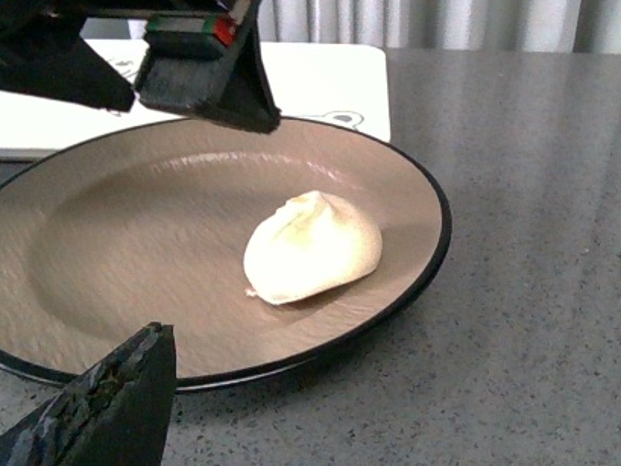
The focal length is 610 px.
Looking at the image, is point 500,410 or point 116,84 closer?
point 500,410

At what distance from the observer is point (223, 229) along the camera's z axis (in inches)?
12.65

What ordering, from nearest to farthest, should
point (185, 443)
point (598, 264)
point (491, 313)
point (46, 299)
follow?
point (185, 443) < point (46, 299) < point (491, 313) < point (598, 264)

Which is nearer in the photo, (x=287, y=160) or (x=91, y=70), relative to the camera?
(x=91, y=70)

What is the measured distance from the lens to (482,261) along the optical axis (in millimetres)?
329

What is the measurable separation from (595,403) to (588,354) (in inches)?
1.15

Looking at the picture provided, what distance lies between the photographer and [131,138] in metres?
0.354

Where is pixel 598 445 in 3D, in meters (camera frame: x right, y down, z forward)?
(0.110, 0.081, 0.225)

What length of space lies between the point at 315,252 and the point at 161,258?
0.099 m

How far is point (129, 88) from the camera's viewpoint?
280mm

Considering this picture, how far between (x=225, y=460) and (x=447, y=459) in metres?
0.081

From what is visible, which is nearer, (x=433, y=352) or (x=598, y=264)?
(x=433, y=352)

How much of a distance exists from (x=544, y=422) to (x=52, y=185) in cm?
25.6

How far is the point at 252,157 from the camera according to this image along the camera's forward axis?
1.184 feet

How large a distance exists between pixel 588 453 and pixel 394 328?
0.098 metres

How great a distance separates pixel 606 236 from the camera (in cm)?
34.7

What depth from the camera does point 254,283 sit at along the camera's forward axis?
0.846ft

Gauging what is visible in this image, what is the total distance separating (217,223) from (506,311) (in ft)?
0.507

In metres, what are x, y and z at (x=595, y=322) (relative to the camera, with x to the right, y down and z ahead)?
(0.138, 0.043, 0.284)

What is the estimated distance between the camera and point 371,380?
0.843ft

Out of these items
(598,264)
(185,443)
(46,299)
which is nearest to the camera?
(185,443)

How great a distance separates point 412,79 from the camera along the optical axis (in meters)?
0.593

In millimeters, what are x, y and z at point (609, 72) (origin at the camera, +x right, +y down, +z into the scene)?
(317, -171, 610)
